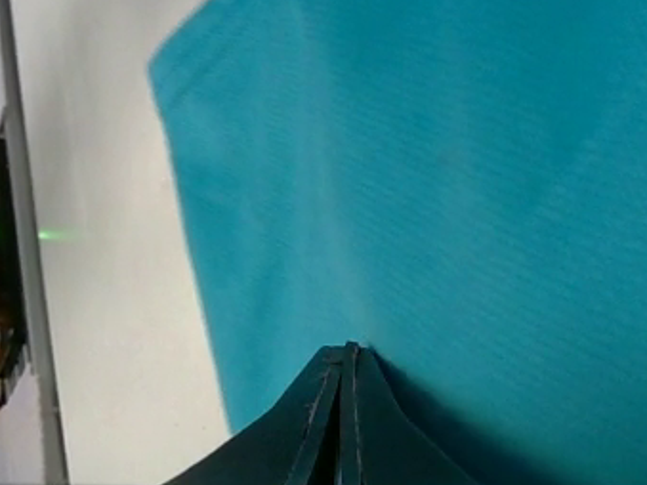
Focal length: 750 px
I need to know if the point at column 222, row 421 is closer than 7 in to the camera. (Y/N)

N

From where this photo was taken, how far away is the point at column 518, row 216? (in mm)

That's 126 mm.

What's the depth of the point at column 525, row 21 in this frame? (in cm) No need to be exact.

Looks like 13 cm.

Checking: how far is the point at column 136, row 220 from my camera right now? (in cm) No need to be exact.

Somewhere near 37 cm.

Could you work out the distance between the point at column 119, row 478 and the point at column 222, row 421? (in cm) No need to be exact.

Roughly 13 cm.

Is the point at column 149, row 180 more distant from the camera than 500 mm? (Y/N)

N

